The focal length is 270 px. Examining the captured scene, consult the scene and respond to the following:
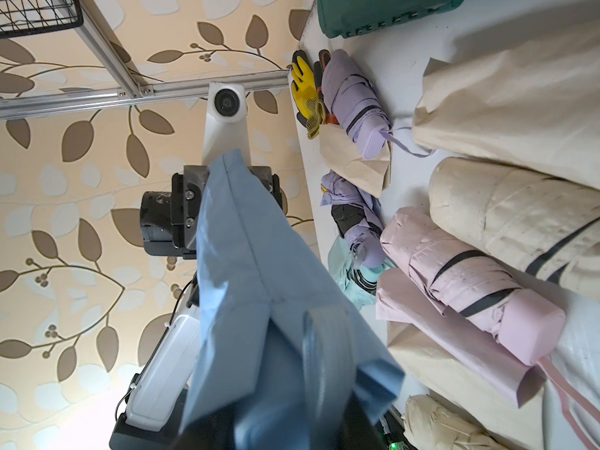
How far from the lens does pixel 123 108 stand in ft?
2.354

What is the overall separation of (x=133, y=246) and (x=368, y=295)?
64.9 centimetres

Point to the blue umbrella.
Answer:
(330, 348)

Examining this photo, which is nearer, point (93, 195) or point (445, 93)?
point (445, 93)

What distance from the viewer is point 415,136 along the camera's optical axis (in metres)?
0.260

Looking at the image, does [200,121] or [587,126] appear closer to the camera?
[587,126]

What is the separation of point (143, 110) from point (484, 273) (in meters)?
0.850

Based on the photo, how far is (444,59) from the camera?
250mm

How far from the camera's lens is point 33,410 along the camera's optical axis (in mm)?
677

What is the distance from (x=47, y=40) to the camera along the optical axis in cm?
47.7

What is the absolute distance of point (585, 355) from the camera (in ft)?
0.656

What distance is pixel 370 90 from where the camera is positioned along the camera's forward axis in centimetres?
36.2

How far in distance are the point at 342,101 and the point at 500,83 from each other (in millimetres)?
220

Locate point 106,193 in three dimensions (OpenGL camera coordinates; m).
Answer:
(-0.544, 0.083, -0.713)

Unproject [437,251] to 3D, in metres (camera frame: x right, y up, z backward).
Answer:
(0.128, -0.022, -0.265)

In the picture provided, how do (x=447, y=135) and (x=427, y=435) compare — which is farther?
(x=427, y=435)

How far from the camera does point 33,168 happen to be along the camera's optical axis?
0.665 m

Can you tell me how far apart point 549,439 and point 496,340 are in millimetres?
79
